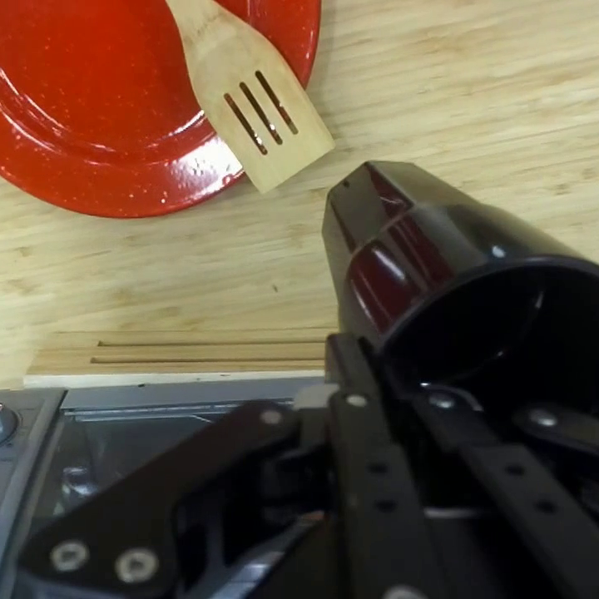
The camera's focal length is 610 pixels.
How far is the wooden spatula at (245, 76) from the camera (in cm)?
37.2
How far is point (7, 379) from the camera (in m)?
0.518
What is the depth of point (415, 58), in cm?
40.1
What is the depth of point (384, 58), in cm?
40.1
